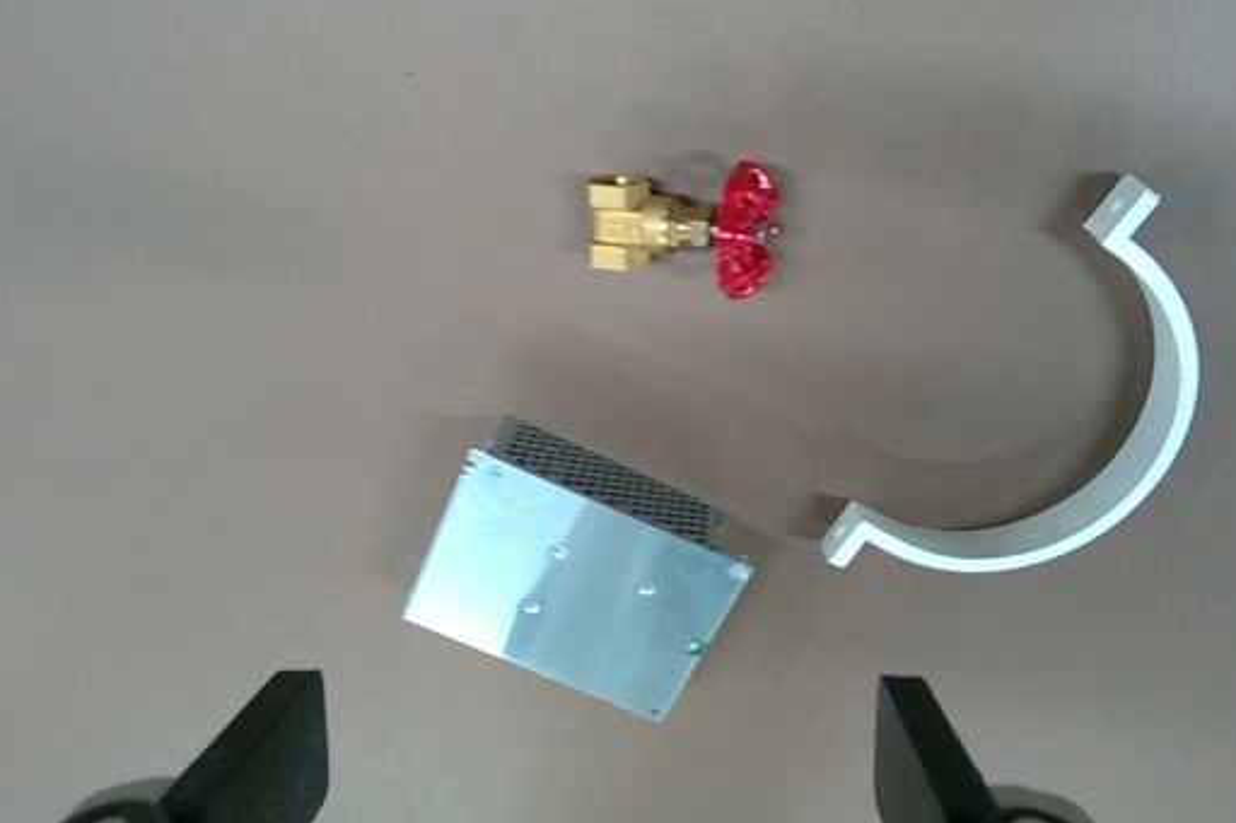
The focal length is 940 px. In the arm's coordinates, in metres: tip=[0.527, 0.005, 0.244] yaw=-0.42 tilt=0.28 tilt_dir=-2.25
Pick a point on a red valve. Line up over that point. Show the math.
Red valve: pixel (751, 199)
Where the gripper would land: (677, 312)
Error right in the picture ~ 0.030 m
Error up in the picture ~ 0.056 m
Picture right, in the arm's axes = (cos(yaw), sin(yaw)) = (cos(-0.42), sin(-0.42)) = (0.913, -0.408)
Picture up, in the arm's axes = (-sin(yaw), cos(yaw)) = (0.408, 0.913)
Move = error right * picture right + error up * picture up = 0.030 * (0.913, -0.408) + 0.056 * (0.408, 0.913) = (0.050, 0.039) m
Target = tip + move = (0.527, 0.005) + (0.050, 0.039) = (0.577, 0.044) m
Length of the move = sqrt(0.050**2 + 0.039**2) = 0.063 m
Lined up before moving (within 0.02 m)? 0.063 >= 0.02, so no
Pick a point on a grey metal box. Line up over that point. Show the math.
Grey metal box: pixel (573, 568)
Where the gripper would land: (677, 312)
Error right in the picture ~ -0.044 m
Error up in the picture ~ -0.105 m
Picture right, in the arm's axes = (cos(yaw), sin(yaw)) = (cos(-0.42), sin(-0.42)) = (0.913, -0.408)
Picture up, in the arm's axes = (-sin(yaw), cos(yaw)) = (0.408, 0.913)
Move = error right * picture right + error up * picture up = -0.044 * (0.913, -0.408) + (-0.105) * (0.408, 0.913) = (-0.083, -0.078) m
Target = tip + move = (0.527, 0.005) + (-0.083, -0.078) = (0.444, -0.073) m
Length of the move = sqrt((-0.083)**2 + (-0.078)**2) = 0.114 m
Lined up before moving (within 0.02 m)? 0.114 >= 0.02, so no
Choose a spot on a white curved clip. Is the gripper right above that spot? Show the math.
White curved clip: pixel (1082, 517)
Where the gripper would land: (677, 312)
Error right in the picture ~ 0.175 m
Error up in the picture ~ -0.085 m
Picture right, in the arm's axes = (cos(yaw), sin(yaw)) = (cos(-0.42), sin(-0.42)) = (0.913, -0.408)
Picture up, in the arm's axes = (-sin(yaw), cos(yaw)) = (0.408, 0.913)
Move = error right * picture right + error up * picture up = 0.175 * (0.913, -0.408) + (-0.085) * (0.408, 0.913) = (0.125, -0.149) m
Target = tip + move = (0.527, 0.005) + (0.125, -0.149) = (0.652, -0.144) m
Length of the move = sqrt(0.125**2 + (-0.149)**2) = 0.194 m
Lined up (within 0.02 m)? 0.194 >= 0.02, so no
